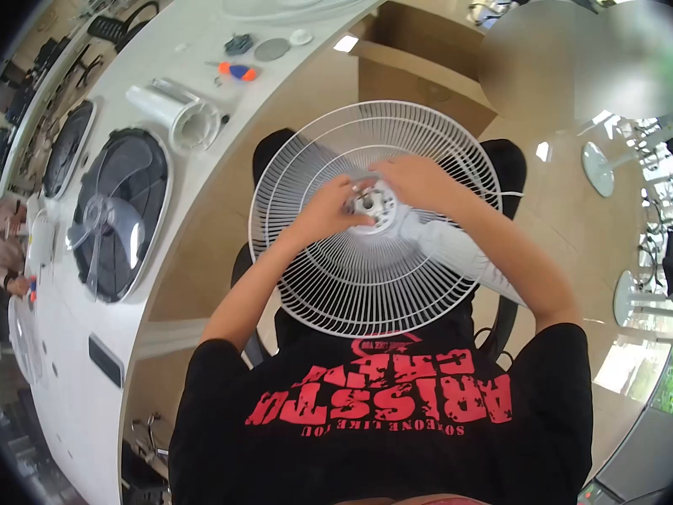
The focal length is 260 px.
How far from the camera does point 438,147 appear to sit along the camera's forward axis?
432 millimetres

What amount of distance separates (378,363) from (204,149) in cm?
46.6

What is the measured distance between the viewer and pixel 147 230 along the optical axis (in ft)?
1.244

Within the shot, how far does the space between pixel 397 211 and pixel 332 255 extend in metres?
0.136

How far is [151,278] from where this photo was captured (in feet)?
1.308

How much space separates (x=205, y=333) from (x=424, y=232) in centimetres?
39.4

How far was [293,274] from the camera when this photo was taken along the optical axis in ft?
1.489

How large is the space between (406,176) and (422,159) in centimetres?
4.7

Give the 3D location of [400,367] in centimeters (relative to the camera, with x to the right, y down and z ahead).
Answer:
(7.8, 14.2, 28.6)

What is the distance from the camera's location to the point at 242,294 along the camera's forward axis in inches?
13.25

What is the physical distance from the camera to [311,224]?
0.389 meters

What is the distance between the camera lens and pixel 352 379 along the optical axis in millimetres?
274

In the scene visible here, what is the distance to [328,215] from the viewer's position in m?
0.394

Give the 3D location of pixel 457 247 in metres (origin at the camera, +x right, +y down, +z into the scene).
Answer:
(0.190, -0.007, 0.376)

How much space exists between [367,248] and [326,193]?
114 millimetres

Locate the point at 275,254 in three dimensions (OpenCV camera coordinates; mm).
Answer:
(-88, 3, 367)

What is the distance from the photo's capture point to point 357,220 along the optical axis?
0.426 metres

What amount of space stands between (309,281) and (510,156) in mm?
480
